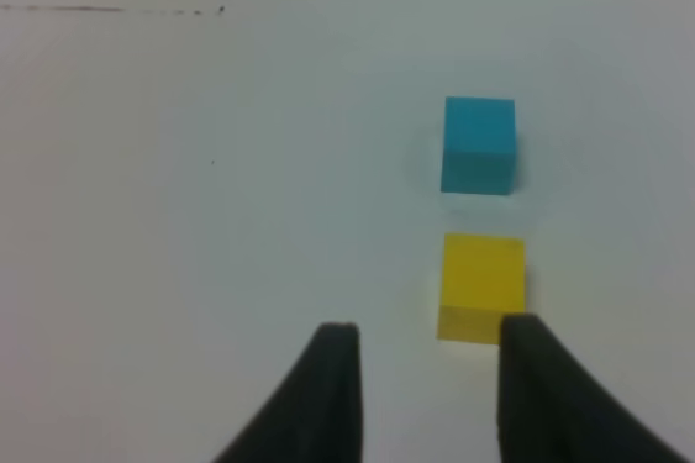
Input: From the jaws, how far left or right is the blue cube at [480, 145], in centimeters?
Output: The side-to-side move that centers the gripper on the blue cube at [480, 145] is 5.1 centimeters to the right.
Input: What's the approach-axis offset to the yellow cube at [483, 284] from the fingertips, in centimeters?
Output: For the fingertips to be even with the yellow cube at [483, 284], the arm must advance 20.5 centimeters.
Input: Ignoring left-right and up-down, how far ahead of the fingers along the tool axis is the blue cube at [480, 145], in centimeters?
Output: Ignoring sideways offset, the blue cube at [480, 145] is ahead of the fingertips along the gripper's pointing direction by 27.6 centimeters.
Input: so is the yellow cube at [483, 284] left of the tool tip or what
Output: no
